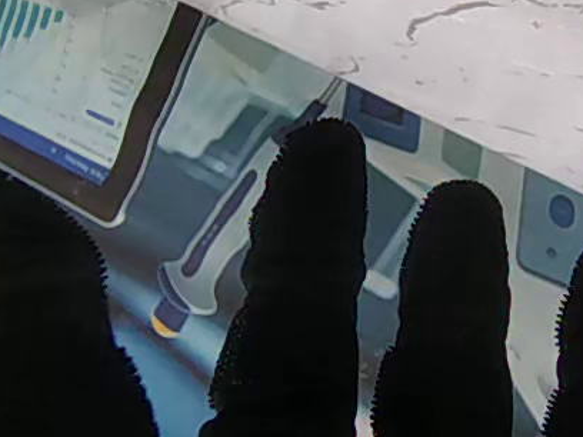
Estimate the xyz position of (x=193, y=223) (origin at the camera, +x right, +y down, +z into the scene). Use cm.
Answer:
(-9.3, 0.4, 81.7)

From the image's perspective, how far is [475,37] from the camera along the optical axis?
27.6 cm

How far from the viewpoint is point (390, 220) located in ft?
2.44

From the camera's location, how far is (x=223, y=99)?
2.793ft

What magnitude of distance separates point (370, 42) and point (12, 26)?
710 mm

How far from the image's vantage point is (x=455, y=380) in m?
0.11

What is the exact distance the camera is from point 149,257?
82.5 centimetres

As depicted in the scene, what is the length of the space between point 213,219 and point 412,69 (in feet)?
1.42

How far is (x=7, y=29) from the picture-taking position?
0.99m

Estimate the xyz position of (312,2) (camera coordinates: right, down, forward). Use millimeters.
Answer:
(12, -106, 386)

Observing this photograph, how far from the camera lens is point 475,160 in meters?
0.73

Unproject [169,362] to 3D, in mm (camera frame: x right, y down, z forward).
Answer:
(-110, 136, 781)

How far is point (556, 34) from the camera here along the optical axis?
220 millimetres

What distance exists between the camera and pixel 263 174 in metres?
0.80
